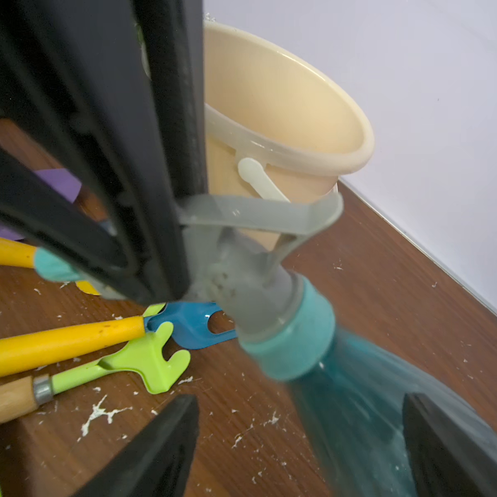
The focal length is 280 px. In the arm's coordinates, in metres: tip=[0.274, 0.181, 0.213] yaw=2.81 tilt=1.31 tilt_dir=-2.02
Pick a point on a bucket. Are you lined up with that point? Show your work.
Bucket: at (310, 114)
Spot straight below the gripper: (187, 495)
Offset right in the image ≈ 0.028 m
Offset up in the image ≈ 0.326 m
Image right, in the arm's axes = (cos(yaw), sin(yaw)) = (cos(2.81), sin(2.81)) = (-0.946, 0.326)
Image up, in the arm's axes = (-sin(yaw), cos(yaw)) = (-0.326, -0.946)
Move = offset right * image right + offset up * image up = 0.028 * (-0.946, 0.326) + 0.326 * (-0.326, -0.946) = (-0.133, -0.299) m
Goal = tip + move = (0.274, 0.181) + (-0.133, -0.299) = (0.141, -0.118) m
Length of the move = sqrt((-0.133)^2 + (-0.299)^2) = 0.327 m
Lined up (within 0.02 m)? 0.327 >= 0.02, so no
